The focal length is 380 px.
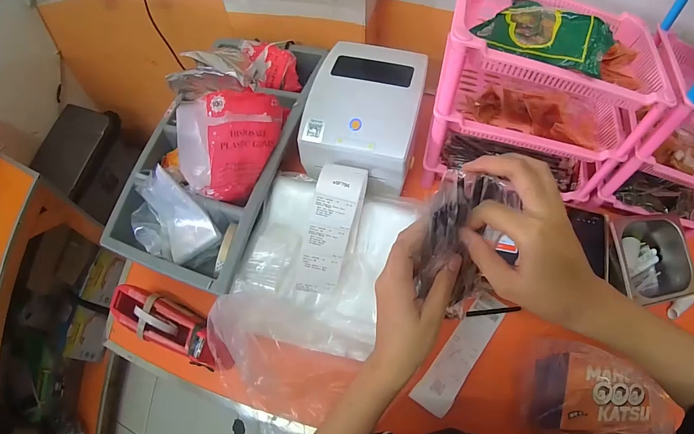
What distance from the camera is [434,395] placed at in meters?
0.494

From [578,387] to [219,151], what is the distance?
0.584 metres

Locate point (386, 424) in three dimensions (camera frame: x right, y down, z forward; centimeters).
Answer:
(4.0, 28.0, 46.2)

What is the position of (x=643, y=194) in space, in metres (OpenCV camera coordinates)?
(0.548, -0.037, 0.558)

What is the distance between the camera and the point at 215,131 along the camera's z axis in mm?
512

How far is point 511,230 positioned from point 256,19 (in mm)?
733

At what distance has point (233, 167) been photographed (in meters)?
0.542

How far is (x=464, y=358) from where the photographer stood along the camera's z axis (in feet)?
1.773

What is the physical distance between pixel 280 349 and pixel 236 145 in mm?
285

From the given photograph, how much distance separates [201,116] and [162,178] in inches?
4.94

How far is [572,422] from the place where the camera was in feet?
1.257

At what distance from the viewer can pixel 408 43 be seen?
0.801 m

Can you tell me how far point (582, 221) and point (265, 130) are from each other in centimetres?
57.0

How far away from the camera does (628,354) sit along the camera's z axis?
24.1cm

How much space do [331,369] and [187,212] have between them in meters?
0.329

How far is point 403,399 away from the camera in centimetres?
51.5

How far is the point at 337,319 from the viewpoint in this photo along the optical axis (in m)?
0.578

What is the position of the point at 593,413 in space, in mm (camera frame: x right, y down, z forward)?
(310, 272, 382)
